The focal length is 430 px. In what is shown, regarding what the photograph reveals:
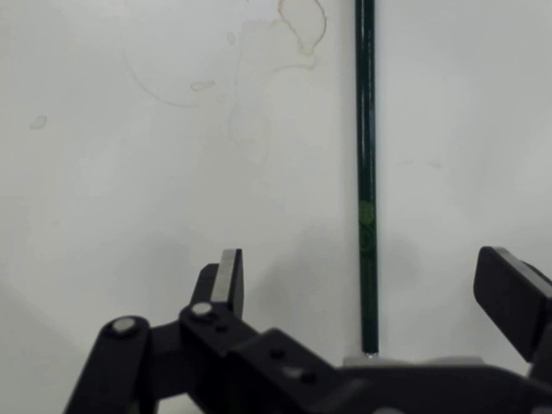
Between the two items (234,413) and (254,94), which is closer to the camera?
(234,413)

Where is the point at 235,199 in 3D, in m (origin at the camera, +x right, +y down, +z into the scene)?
(-0.017, -0.003, 0.180)

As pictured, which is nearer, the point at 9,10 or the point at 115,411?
the point at 115,411

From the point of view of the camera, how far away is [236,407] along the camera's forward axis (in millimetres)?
95

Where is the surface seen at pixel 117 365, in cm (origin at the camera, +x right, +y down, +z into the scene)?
(-3.4, 3.4, 9.1)

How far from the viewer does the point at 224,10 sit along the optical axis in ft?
0.541

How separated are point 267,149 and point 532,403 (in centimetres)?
12.5

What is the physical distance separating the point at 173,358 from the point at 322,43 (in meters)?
0.124

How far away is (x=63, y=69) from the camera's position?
174mm

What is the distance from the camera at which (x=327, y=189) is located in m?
0.176

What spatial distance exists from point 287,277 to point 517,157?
103 mm

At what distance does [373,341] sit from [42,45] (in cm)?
18.4

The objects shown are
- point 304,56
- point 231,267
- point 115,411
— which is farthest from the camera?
point 304,56

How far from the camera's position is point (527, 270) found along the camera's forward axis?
0.135m

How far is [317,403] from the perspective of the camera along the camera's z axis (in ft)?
0.245

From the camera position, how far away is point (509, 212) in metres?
0.172

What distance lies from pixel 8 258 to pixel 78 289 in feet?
0.114

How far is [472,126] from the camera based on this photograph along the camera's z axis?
0.167 metres

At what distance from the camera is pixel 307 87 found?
0.168 m

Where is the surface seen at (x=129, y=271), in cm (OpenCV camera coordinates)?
(-6.5, 2.9, 19.0)

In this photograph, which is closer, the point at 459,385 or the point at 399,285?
the point at 459,385

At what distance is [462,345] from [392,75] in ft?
0.387

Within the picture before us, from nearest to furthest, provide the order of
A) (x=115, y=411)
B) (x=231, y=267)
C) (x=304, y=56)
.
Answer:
(x=115, y=411)
(x=231, y=267)
(x=304, y=56)
